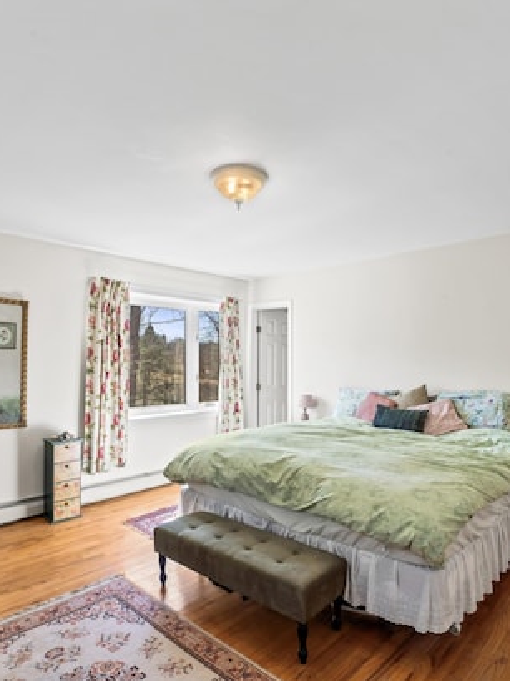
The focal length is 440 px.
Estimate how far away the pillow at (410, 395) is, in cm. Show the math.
Edge pixels: (395, 402), (427, 393)
Actual span ≈ 30.7 cm
Apparent span = √((427 − 395)² + (402 − 393)²) = 33 px
Distance from the camera = focal length × actual span ÷ apparent span = 440 × 30.7 ÷ 33 = 409.3 cm
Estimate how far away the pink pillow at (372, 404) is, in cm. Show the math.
Edge pixels: (355, 417), (388, 396)
Actual span ≈ 36.0 cm
Apparent span = √((388 − 355)² + (417 − 396)²) = 39 px
Distance from the camera = focal length × actual span ÷ apparent span = 440 × 36.0 ÷ 39 = 406.2 cm
